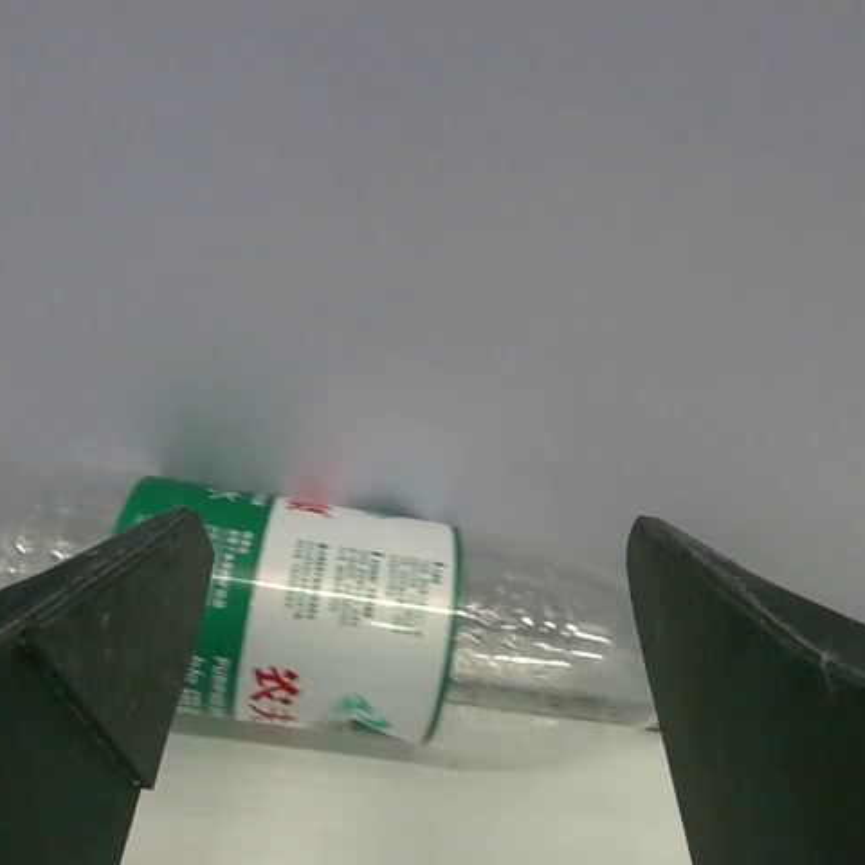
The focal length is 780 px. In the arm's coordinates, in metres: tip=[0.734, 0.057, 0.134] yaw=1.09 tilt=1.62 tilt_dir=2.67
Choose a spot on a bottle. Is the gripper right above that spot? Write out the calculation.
Bottle: pixel (399, 631)
Going straight down, the gripper lands at: (370, 680)
Offset right in the image ≈ 0.006 m
Offset up in the image ≈ 0.011 m
Image right, in the arm's axes = (cos(yaw), sin(yaw)) = (cos(1.09), sin(1.09)) = (0.462, 0.887)
Image up, in the arm's axes = (-sin(yaw), cos(yaw)) = (-0.887, 0.462)
Move = offset right × image right + offset up × image up = 0.006 × (0.462, 0.887) + 0.011 × (-0.887, 0.462) = (-0.007, 0.010) m
Goal = tip + move = (0.734, 0.057) + (-0.007, 0.010) = (0.727, 0.067) m
Distance to move = √((-0.007)² + 0.010²) = 0.012 m
Lined up (within 0.02 m)? 0.012 < 0.02, so yes
